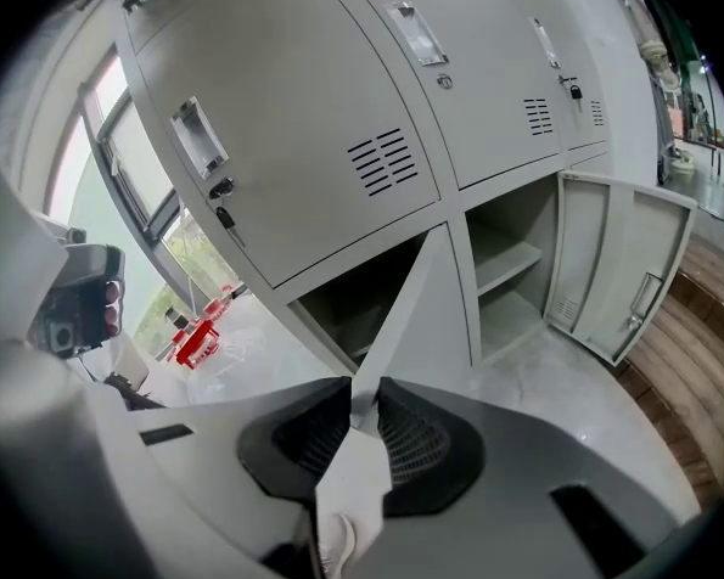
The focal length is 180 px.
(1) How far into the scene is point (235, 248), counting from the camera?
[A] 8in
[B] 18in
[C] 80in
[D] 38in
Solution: A
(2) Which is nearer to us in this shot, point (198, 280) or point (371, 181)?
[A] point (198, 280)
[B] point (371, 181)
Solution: B
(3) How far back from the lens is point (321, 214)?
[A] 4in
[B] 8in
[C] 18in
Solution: B
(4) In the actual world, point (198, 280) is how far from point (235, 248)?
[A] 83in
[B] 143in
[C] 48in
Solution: C
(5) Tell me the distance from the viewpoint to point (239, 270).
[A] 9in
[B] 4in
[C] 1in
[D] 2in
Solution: A
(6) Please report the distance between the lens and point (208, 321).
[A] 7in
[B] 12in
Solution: B
